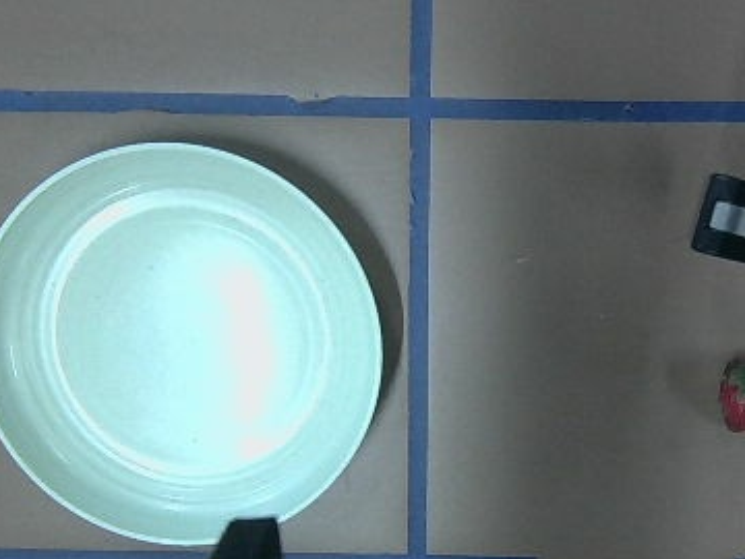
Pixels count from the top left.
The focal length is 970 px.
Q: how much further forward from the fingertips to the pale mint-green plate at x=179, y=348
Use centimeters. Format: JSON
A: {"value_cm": 32.1}
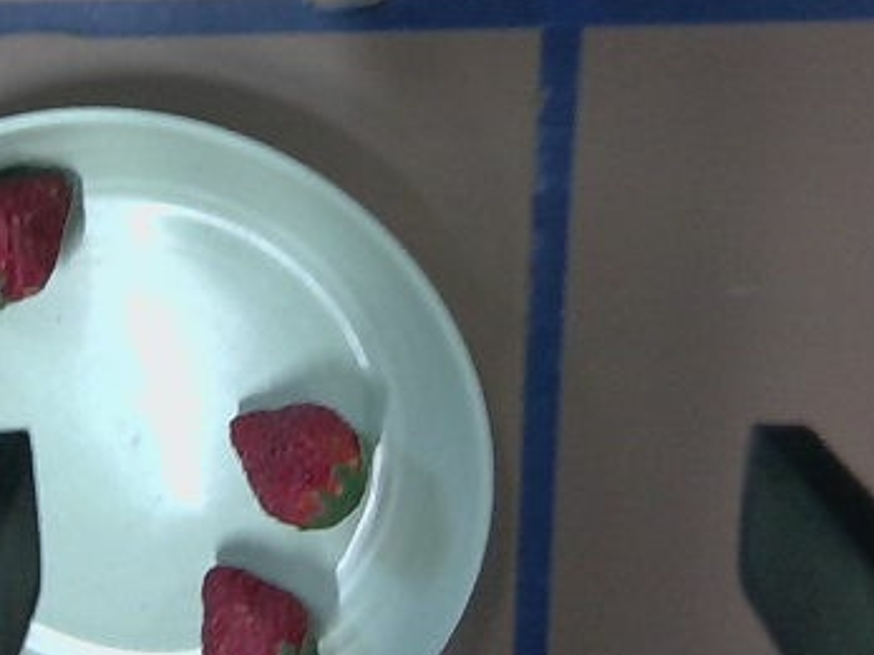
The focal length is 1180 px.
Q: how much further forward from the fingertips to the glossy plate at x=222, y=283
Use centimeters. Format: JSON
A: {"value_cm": 13.2}
